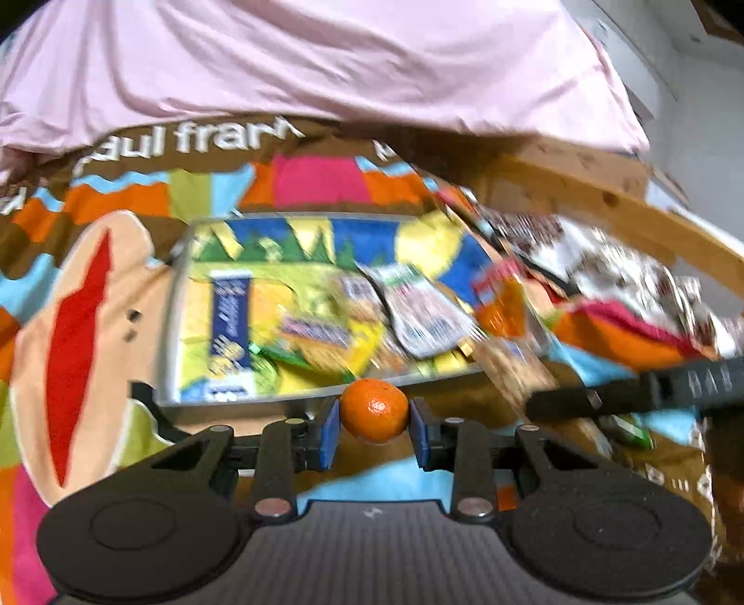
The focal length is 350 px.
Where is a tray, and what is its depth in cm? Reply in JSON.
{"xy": [169, 326], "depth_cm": 26.4}
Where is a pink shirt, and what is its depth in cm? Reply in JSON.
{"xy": [326, 61], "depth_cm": 48.9}
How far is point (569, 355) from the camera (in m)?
0.331
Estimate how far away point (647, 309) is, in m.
0.328
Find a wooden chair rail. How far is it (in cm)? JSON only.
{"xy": [605, 205], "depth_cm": 45.8}
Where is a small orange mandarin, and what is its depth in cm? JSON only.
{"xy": [375, 407], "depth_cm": 13.2}
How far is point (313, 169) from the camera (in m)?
0.465
